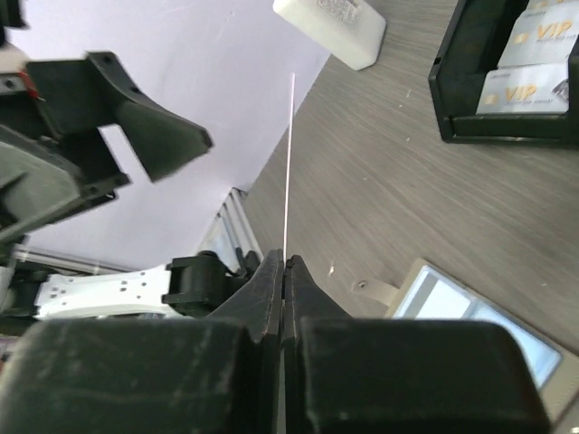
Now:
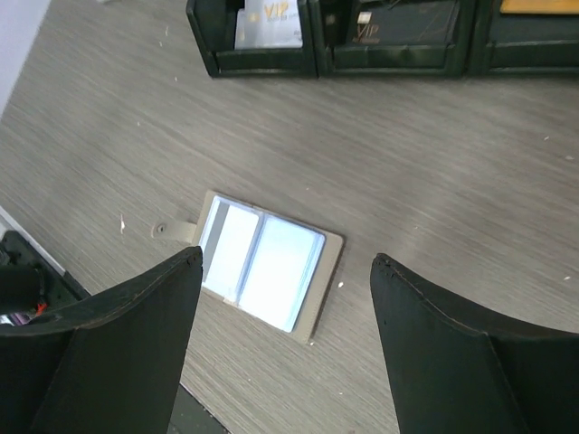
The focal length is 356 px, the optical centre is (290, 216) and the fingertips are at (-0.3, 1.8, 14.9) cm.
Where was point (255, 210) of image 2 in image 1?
[468, 292]
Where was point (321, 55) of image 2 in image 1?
out of view
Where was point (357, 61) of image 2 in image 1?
out of view
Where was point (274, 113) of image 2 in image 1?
[514, 186]
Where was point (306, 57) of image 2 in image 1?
[570, 125]
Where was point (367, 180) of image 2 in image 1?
out of view
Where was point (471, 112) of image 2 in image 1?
out of view
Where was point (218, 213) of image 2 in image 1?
[423, 285]
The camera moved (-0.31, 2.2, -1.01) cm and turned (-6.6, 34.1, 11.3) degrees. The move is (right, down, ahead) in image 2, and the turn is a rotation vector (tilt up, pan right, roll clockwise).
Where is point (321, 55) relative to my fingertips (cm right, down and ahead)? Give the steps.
Same point in image 1: out of view, so can't triangulate
Depth ≈ 30.2 cm
Right of the camera = (x - centre x) × depth / focal length = (321 - 290) × 30.2 / 356 = 2.6 cm
Down from the camera = (y - centre y) × depth / focal length = (55 - 216) × 30.2 / 356 = -13.7 cm
Offset = (right, down, depth) - fingertips = (2.6, -13.7, 30.2) - (-0.3, 1.8, 14.9) = (2.9, -15.5, 15.3) cm
Is that point where the fingertips would close? no
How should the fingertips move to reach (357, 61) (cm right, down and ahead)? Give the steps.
Same point in image 1: out of view, so can't triangulate
Depth ≈ 29.6 cm
Right of the camera ≈ 5.6 cm
Down from the camera ≈ -13.1 cm
Offset = (right, down, depth) - fingertips = (5.6, -13.1, 29.6) - (-0.3, 1.8, 14.9) = (5.9, -14.9, 14.7) cm
Is that point where the fingertips would close? no
